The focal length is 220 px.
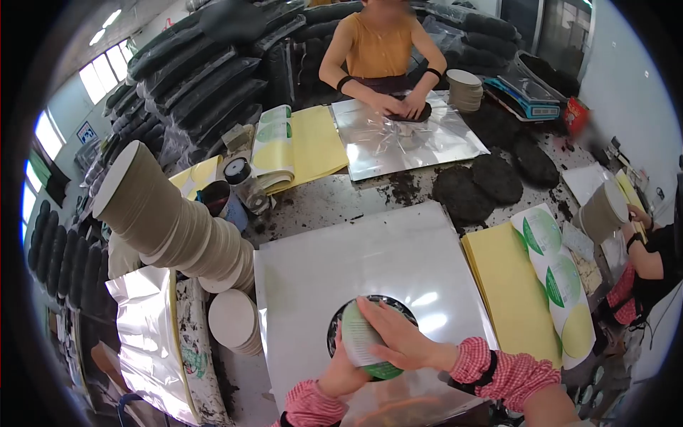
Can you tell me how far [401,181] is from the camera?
64.5cm

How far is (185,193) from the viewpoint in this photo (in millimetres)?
662

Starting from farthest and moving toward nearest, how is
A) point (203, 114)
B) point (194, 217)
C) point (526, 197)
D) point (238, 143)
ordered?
point (203, 114), point (238, 143), point (526, 197), point (194, 217)

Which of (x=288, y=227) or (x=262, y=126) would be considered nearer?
(x=288, y=227)

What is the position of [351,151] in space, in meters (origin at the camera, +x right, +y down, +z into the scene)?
(-0.019, -0.224, 0.671)

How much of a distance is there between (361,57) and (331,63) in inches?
5.94

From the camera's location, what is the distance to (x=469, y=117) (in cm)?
73.8

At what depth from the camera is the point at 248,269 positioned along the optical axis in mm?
496

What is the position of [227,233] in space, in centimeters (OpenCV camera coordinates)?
(-29.6, 2.4, 43.6)

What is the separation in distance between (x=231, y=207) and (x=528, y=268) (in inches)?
33.17

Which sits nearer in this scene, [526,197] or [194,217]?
[194,217]

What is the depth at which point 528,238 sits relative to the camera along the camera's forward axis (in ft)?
1.537

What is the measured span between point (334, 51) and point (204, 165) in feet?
2.219

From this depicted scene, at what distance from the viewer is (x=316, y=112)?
89.8 centimetres

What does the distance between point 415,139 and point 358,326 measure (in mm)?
630

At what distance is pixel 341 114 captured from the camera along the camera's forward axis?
792 mm

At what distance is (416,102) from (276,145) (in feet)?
1.772

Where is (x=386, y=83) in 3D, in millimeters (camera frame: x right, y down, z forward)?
(148, -714, 959)

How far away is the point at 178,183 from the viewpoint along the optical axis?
659mm

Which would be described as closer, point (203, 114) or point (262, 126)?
point (262, 126)

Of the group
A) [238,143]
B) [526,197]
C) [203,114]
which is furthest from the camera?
[203,114]

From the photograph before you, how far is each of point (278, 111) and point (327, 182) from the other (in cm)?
49.1

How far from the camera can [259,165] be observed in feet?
2.202
